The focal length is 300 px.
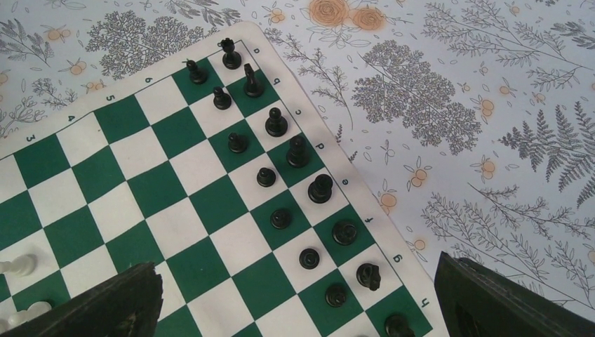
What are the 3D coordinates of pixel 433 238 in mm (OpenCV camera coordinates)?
(109, 54, 243)

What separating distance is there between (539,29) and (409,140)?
0.614ft

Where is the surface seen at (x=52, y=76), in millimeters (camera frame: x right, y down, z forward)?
(-230, -88, 277)

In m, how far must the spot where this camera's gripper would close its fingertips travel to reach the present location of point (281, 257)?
0.15

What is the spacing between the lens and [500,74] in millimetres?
285

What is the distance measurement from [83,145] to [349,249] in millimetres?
242

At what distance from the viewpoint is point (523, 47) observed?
0.29 m

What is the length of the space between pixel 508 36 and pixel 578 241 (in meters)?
0.20

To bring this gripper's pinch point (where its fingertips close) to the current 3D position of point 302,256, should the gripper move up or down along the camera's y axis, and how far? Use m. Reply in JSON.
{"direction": "down", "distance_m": 0.032}

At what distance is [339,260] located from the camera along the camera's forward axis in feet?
0.78

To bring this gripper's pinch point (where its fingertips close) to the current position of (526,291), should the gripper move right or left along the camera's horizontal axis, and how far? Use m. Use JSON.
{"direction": "right", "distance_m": 0.051}

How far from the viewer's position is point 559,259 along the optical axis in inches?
9.46

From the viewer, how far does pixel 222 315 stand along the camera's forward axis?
0.737ft

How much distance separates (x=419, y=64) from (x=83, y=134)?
12.29 inches

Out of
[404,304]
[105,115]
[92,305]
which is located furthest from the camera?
[105,115]

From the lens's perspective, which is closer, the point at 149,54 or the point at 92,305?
the point at 92,305

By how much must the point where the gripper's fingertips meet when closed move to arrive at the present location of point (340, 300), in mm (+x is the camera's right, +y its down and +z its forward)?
(29, 62, 129)

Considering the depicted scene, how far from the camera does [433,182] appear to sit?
0.26 m

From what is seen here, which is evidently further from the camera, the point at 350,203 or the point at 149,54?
the point at 149,54

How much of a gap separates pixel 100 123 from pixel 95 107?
0.02 meters

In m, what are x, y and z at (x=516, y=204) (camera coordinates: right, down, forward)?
(0.184, 0.028, 0.252)

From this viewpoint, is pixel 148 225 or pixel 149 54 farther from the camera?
pixel 149 54

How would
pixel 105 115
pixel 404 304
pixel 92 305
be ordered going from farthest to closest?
pixel 105 115 → pixel 404 304 → pixel 92 305

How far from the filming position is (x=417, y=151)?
26.3cm

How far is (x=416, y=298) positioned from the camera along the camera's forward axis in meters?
0.23

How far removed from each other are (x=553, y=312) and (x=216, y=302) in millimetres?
214

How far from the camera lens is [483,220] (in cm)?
24.8
